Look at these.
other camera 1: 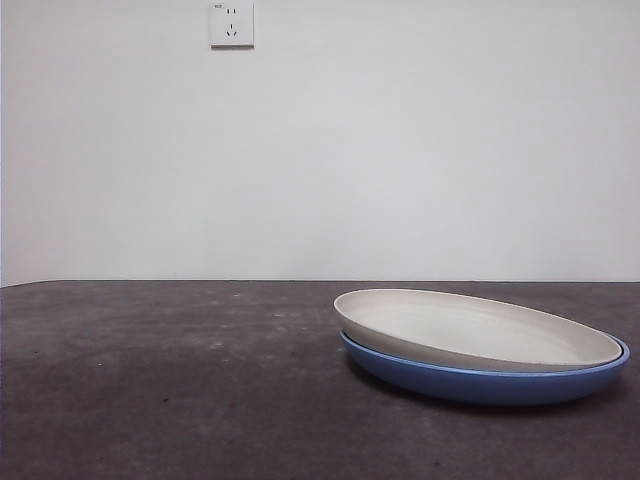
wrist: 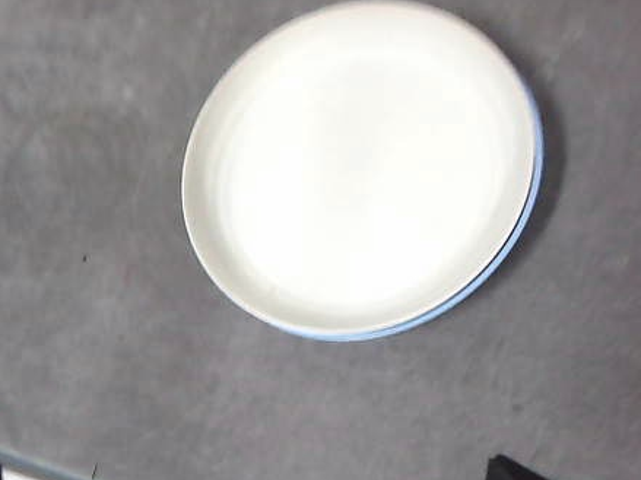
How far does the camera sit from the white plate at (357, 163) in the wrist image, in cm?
40.5 cm
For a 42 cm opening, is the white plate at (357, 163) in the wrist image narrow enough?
yes
